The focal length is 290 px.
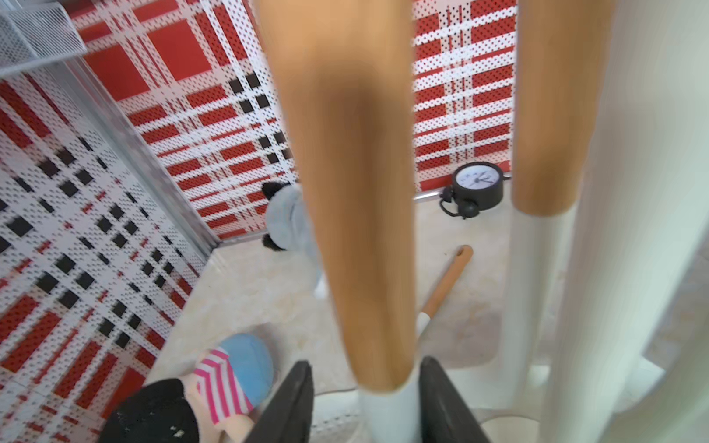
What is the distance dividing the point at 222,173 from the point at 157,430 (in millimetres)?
413

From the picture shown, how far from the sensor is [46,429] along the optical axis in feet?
1.265

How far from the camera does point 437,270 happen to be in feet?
1.454

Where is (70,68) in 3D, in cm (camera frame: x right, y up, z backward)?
(-42.2, 21.4, -44.2)

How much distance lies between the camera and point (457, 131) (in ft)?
1.806

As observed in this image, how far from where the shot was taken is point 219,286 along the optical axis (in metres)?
0.564

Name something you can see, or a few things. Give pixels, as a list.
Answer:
- skimmer (361, 220)

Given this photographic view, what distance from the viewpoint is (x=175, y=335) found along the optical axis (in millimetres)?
508

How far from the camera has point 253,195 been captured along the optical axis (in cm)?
63.4

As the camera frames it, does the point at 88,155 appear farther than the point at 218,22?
Yes

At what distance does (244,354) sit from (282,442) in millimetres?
334

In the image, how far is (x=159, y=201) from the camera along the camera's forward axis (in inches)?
23.29

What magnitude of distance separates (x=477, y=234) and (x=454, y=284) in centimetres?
10.2

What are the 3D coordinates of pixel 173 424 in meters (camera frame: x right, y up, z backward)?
(-0.180, -0.188, -0.309)

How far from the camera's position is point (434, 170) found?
0.606 meters

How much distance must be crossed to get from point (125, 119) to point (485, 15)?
61.5 cm

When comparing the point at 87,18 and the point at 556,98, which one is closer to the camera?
the point at 556,98

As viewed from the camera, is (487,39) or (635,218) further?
(487,39)
